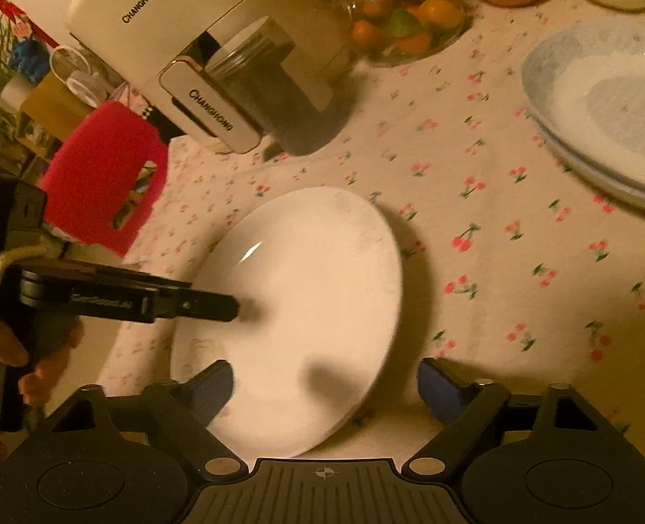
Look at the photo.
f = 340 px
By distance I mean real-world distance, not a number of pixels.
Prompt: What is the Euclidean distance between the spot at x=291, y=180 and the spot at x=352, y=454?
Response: About 22.5 cm.

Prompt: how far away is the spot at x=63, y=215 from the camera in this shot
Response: About 53.8 cm.

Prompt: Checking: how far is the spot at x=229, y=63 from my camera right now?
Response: About 22.9 cm.

